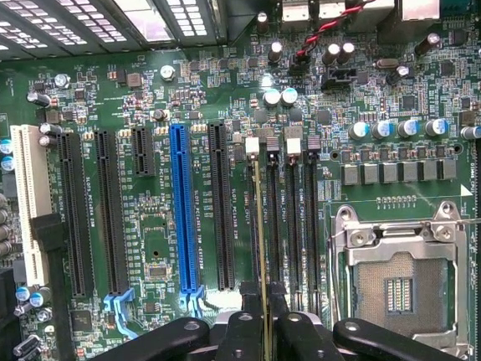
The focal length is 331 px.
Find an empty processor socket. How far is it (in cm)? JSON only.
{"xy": [399, 279], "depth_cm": 17.9}
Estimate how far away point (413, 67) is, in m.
0.174
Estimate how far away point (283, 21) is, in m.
0.160
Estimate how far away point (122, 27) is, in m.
0.150
